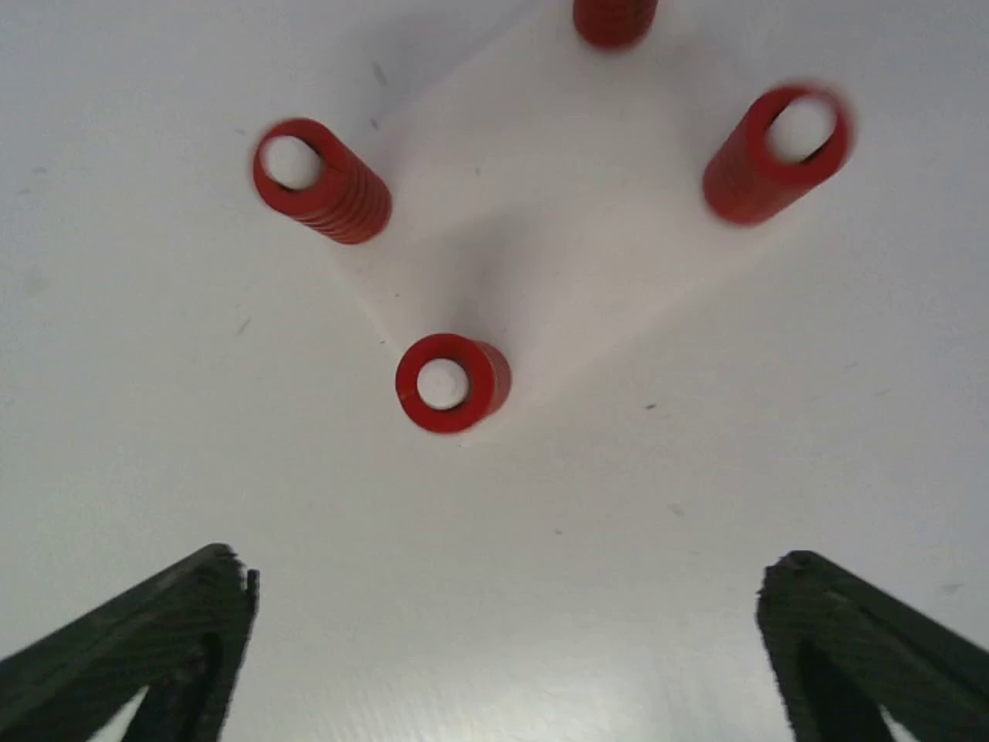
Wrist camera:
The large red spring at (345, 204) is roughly 28 millimeters across.
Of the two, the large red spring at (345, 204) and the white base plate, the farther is the white base plate.
